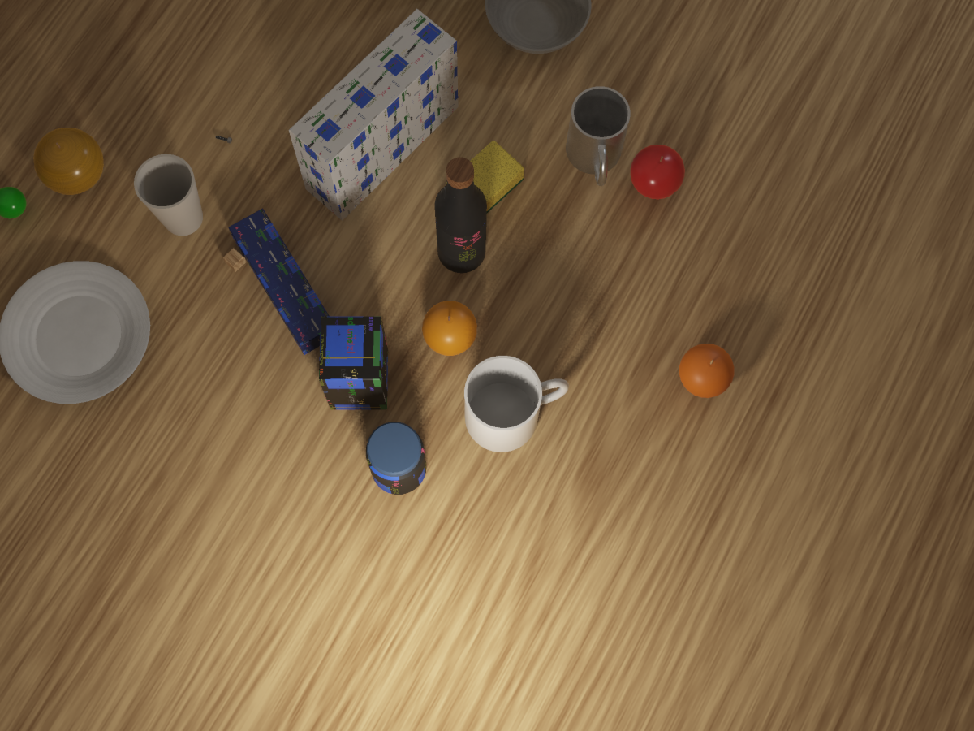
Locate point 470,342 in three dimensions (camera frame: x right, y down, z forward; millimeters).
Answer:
(-20, -28, 1542)

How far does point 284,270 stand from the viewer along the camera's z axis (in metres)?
1.568

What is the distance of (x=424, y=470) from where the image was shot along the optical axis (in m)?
1.508

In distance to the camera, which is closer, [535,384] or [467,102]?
[535,384]

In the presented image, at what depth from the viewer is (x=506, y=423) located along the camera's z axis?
1.548 meters

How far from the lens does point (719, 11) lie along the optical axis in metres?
1.721

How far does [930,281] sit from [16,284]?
1.133 metres

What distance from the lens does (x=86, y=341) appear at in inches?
61.92

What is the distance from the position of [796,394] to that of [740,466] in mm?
116

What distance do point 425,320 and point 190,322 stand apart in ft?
0.964

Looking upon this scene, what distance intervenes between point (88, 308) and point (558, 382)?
58.7 centimetres

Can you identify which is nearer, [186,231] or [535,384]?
[535,384]

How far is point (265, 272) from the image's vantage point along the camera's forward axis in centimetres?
156.7

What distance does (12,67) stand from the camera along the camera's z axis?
168.5cm

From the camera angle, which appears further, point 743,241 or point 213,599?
point 743,241

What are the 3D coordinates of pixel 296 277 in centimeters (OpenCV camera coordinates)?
(-23.0, -10.6, 156.5)

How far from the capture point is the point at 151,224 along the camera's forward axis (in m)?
1.623
